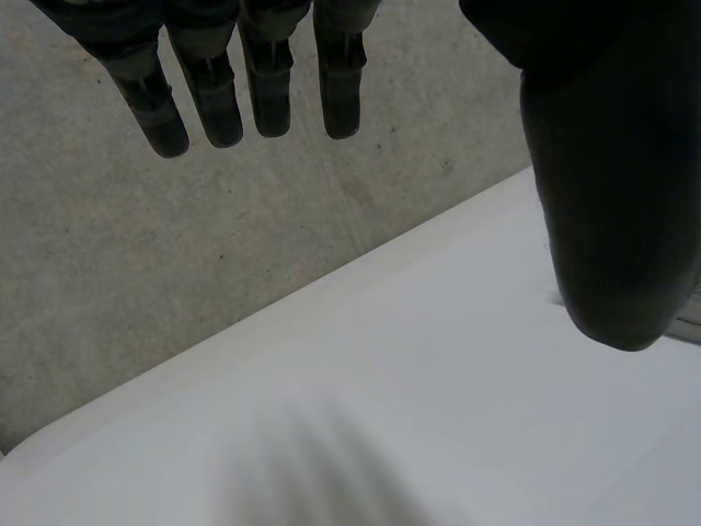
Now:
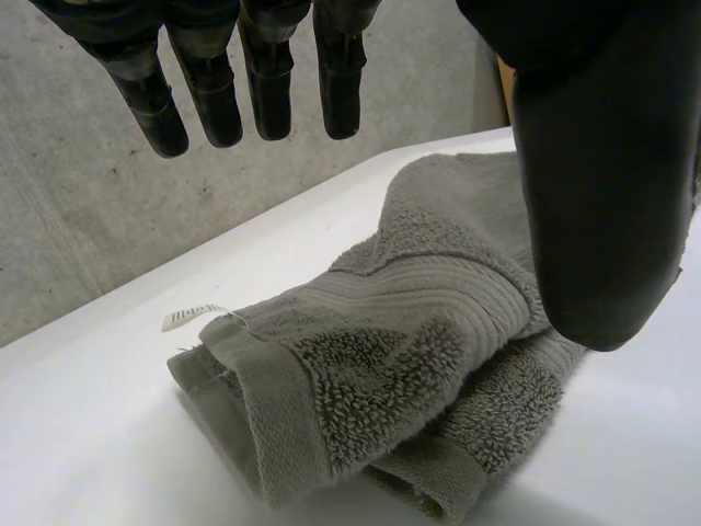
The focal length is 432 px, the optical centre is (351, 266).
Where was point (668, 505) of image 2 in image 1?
out of view
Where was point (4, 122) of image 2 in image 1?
[310, 108]
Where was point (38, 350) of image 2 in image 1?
[340, 290]
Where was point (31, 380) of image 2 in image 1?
[358, 310]
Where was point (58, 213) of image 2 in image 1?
[339, 182]
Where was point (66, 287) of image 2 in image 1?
[341, 244]
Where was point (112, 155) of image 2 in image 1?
[378, 132]
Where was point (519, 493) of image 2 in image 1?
out of view
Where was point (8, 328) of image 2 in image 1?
[303, 274]
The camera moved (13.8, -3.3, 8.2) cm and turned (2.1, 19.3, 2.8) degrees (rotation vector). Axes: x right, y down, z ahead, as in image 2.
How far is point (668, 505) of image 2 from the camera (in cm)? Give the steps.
Same point in image 1: out of view, so can't triangulate
Estimated depth ≈ 13.2 cm
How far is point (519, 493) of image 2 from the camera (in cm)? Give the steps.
Same point in image 1: out of view, so can't triangulate
Estimated depth ≈ 14.9 cm
